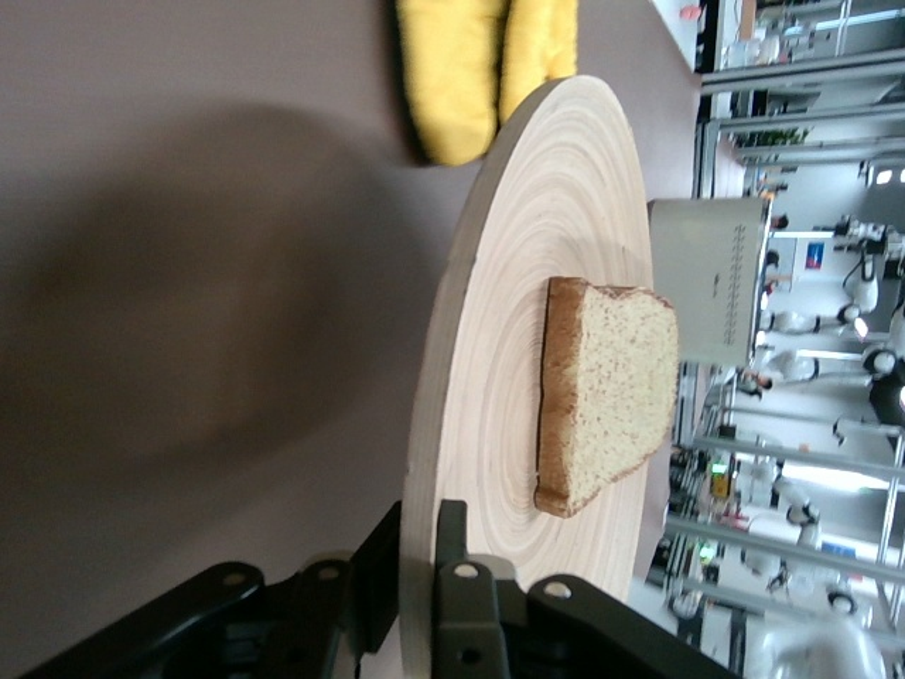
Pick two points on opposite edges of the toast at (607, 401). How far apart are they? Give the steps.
Physical size ≈ 10.4 cm
Opposite edges: (602, 489), (614, 286)
Size in the image = √((614 - 602)² + (489 - 286)²) = 203 px
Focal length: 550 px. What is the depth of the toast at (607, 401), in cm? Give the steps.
Distance from the camera = focal length × physical size / size in the image = 550 × 10.4 / 203 = 28.2 cm
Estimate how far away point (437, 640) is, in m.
0.09
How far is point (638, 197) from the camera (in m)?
0.30
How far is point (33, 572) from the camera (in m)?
0.15
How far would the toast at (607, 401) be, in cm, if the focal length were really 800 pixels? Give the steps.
Distance from the camera = focal length × physical size / size in the image = 800 × 10.4 / 203 = 41.0 cm
